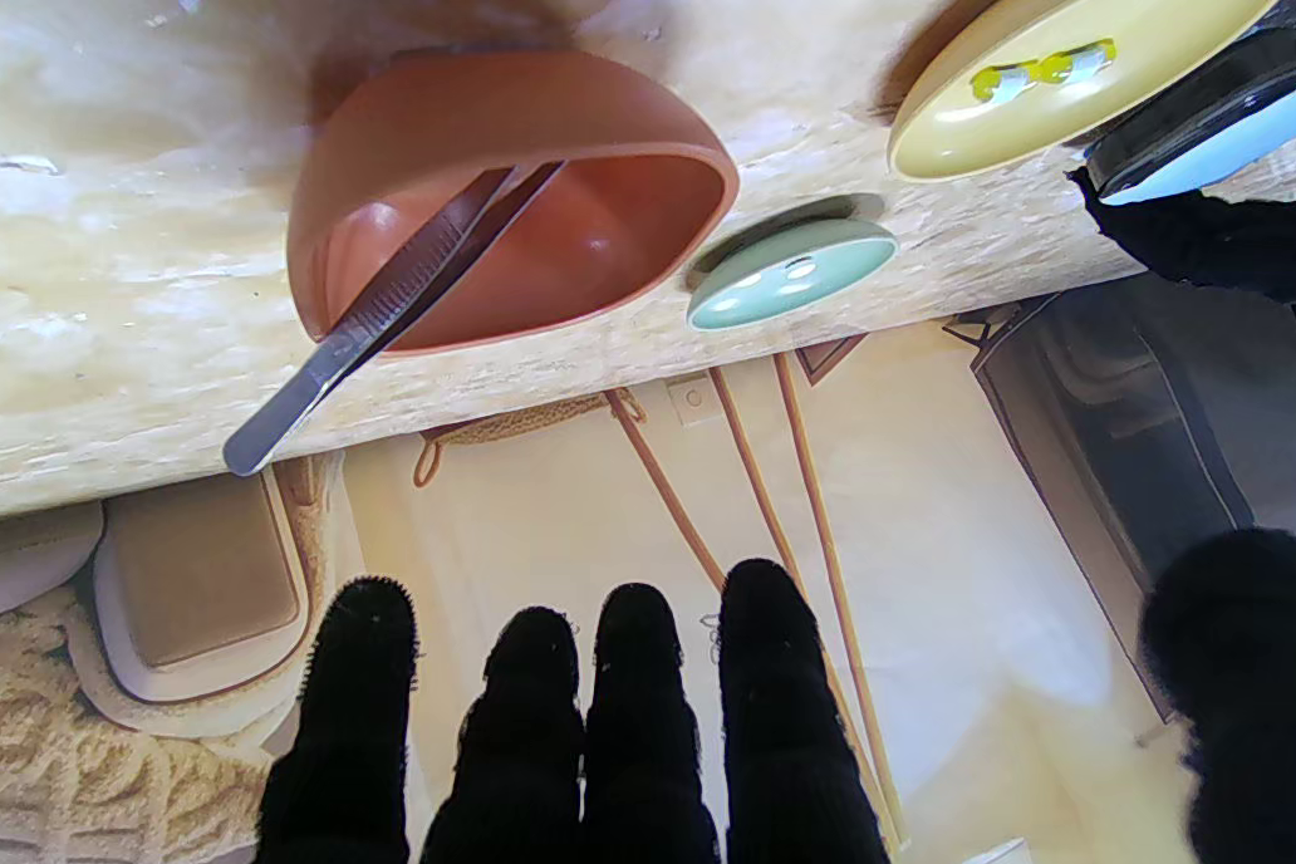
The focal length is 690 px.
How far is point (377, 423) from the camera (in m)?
0.424
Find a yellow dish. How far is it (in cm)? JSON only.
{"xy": [1068, 60], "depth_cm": 20.4}
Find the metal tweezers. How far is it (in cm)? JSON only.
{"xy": [420, 274], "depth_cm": 14.7}
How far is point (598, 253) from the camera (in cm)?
18.7
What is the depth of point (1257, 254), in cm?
26.4
